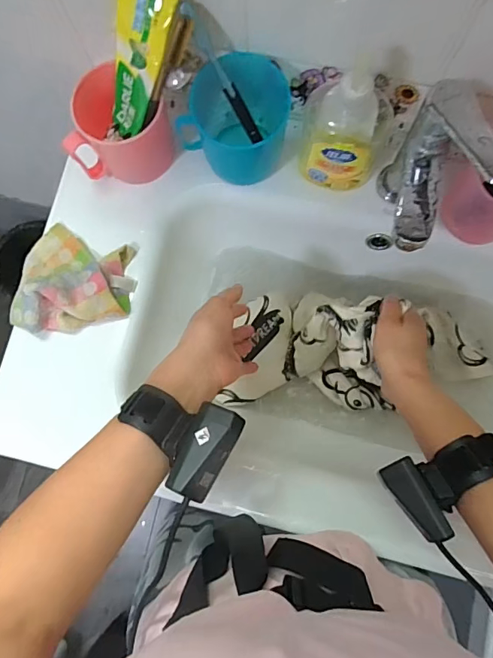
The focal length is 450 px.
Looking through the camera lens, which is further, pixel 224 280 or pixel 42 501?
pixel 224 280

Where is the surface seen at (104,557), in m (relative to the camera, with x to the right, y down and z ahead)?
(-0.097, 0.156, 0.303)

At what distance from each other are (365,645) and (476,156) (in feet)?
1.176

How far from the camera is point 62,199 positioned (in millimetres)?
550

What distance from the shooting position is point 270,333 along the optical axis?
1.813 ft

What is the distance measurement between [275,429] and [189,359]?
249mm

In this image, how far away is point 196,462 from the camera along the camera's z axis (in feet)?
1.063

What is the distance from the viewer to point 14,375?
526 millimetres

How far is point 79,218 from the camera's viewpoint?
1.827ft

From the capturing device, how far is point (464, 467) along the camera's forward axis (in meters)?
0.361

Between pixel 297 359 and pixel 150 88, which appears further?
pixel 297 359

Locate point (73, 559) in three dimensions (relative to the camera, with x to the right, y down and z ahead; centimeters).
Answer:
(-10.9, 14.5, 28.0)

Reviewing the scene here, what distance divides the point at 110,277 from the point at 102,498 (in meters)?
0.292

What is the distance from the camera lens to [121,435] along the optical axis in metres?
0.328

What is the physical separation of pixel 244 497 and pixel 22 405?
0.283 metres

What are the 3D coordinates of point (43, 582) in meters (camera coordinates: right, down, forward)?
(-0.122, 0.153, 0.267)

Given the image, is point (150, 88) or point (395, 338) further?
point (150, 88)

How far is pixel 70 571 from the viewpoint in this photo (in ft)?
0.914

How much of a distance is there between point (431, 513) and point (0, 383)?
46.9cm

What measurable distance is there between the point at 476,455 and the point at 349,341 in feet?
0.532

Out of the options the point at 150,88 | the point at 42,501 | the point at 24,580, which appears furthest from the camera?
the point at 150,88

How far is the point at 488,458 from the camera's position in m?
0.355

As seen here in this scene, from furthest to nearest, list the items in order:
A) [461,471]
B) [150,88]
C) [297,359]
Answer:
[297,359]
[150,88]
[461,471]
